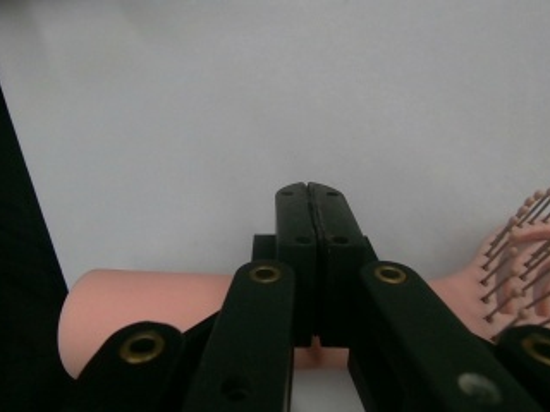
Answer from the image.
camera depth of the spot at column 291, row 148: 15.3 centimeters
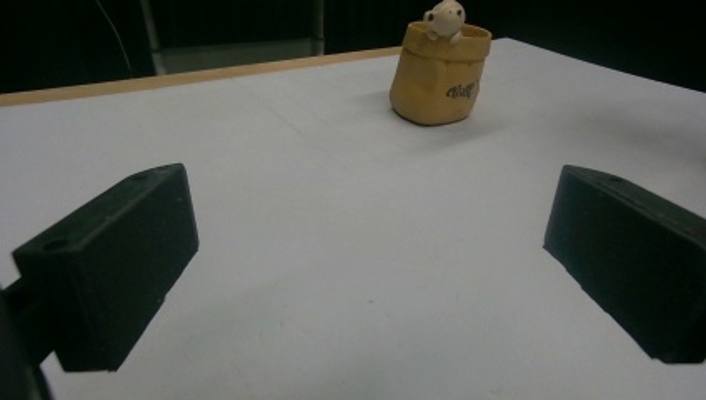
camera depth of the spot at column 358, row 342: 15.5 centimeters
